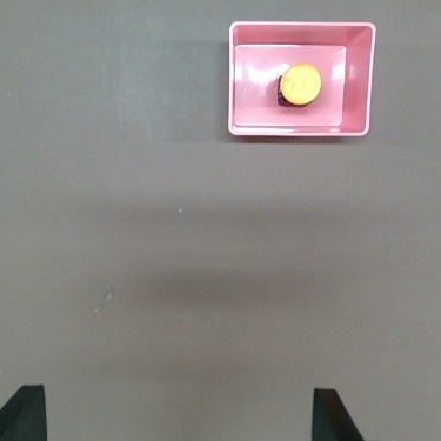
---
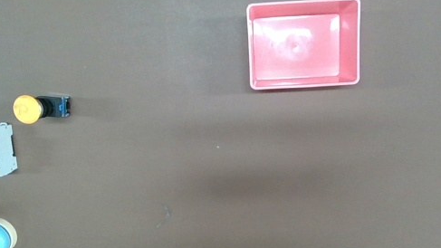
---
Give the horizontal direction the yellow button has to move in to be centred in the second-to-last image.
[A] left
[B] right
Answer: A
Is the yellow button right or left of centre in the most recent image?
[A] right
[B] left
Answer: B
